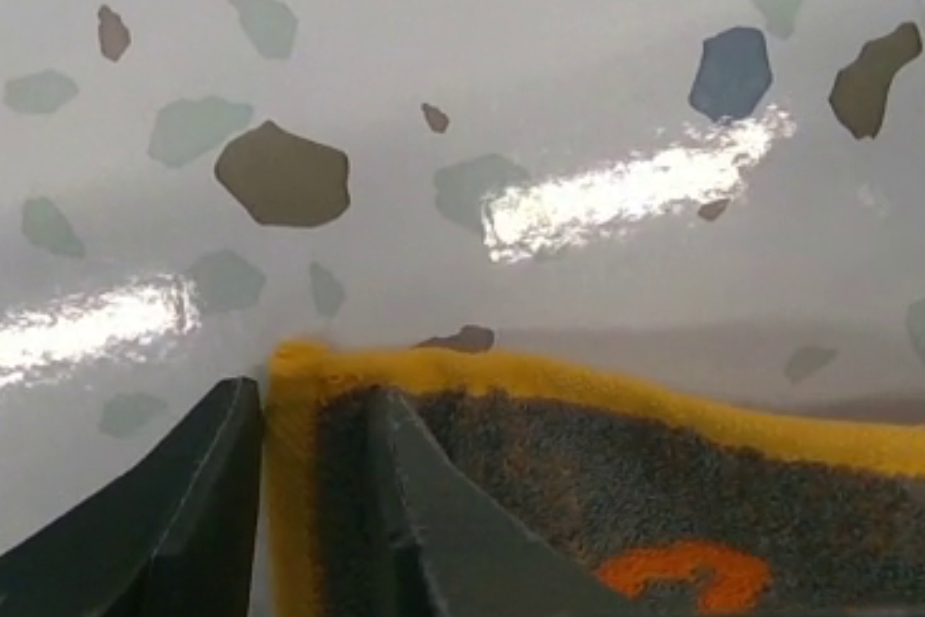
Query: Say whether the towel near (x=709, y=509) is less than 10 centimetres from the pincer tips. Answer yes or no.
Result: Yes.
